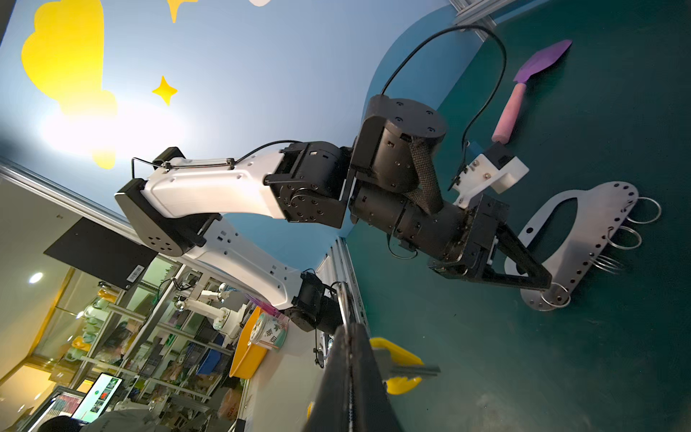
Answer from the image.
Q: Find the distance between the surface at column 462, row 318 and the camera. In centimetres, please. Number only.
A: 32.0
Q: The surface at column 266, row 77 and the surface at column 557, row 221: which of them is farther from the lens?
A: surface at column 266, row 77
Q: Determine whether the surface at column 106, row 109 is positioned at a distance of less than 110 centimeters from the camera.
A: Yes.
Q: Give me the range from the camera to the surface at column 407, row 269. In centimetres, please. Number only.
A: 45.9
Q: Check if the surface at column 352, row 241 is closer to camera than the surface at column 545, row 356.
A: No.
